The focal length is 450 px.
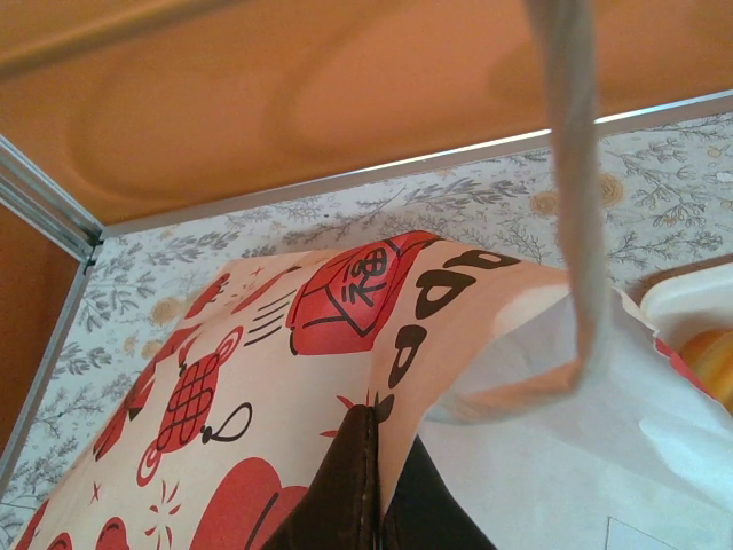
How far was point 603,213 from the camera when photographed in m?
0.355

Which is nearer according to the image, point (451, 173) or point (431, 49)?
point (431, 49)

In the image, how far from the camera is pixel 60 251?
52.7 centimetres

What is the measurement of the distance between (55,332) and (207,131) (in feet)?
0.868

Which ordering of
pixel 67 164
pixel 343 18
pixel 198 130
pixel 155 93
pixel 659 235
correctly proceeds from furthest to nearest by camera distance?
pixel 67 164 > pixel 198 130 > pixel 155 93 > pixel 343 18 > pixel 659 235

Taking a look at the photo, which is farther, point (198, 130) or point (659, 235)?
point (198, 130)

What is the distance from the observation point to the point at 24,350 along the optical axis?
18.22 inches

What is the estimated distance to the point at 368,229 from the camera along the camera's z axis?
0.410m

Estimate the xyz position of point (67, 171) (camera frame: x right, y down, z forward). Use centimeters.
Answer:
(-32.6, -11.1, 48.0)

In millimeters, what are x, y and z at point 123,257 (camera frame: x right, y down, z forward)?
(-262, -18, 476)

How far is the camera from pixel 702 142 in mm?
367

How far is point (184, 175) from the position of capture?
0.489 meters

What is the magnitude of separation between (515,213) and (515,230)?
1.8cm

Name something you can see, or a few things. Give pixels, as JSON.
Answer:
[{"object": "white cord handle", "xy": [574, 172]}]

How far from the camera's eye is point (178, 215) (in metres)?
0.502

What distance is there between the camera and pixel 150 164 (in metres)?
0.475

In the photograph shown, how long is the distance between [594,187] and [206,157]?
37.5 centimetres

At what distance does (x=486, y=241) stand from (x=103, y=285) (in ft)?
1.259
